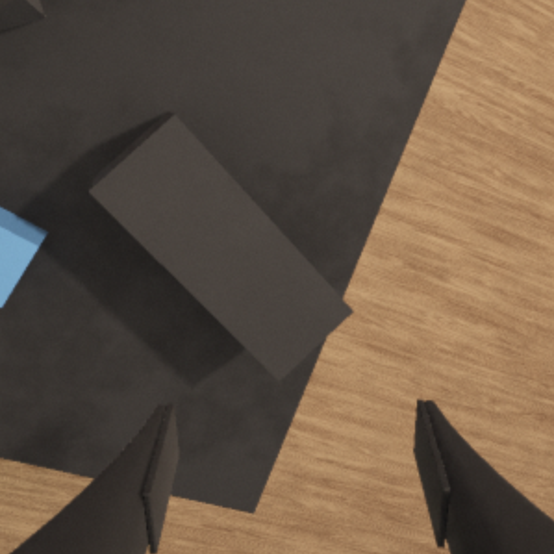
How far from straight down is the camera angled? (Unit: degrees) 20°
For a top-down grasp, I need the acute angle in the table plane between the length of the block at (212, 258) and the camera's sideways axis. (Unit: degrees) 49°
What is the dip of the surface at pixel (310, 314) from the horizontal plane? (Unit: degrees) 0°
